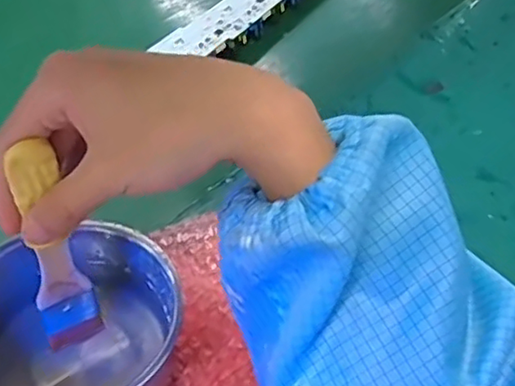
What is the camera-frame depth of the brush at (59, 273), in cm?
31.8
